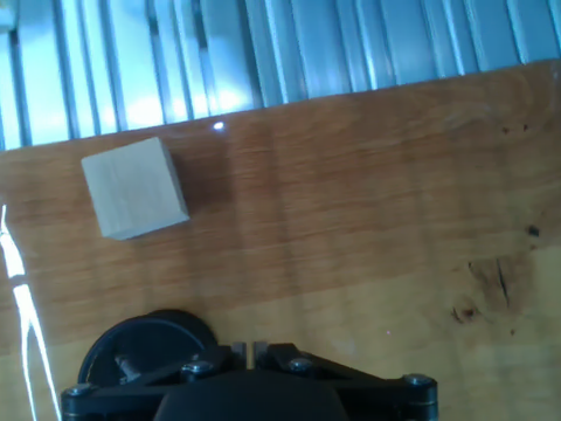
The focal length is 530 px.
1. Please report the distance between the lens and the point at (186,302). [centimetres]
The camera is 43 centimetres from the point at (186,302).
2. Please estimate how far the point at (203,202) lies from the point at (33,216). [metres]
Somewhere around 0.14 metres.
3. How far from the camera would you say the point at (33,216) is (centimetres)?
It's 43 centimetres away.
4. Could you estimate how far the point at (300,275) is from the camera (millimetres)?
Roughly 441 millimetres.
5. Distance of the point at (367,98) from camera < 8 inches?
No.
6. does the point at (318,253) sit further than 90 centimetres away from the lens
No.
